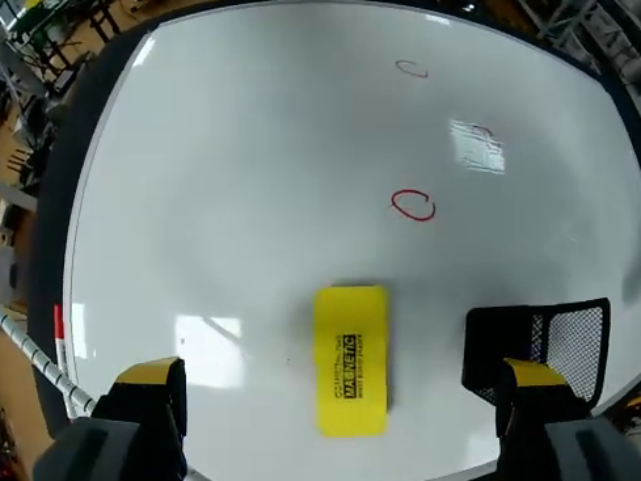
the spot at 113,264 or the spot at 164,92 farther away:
The spot at 164,92.
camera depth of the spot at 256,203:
21.7 centimeters.
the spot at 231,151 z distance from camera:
22.8 centimeters.
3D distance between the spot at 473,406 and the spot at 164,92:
44.8 centimeters.
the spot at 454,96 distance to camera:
24.2 centimeters.
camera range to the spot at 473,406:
18.1 centimeters.
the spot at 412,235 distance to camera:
21.1 centimeters.
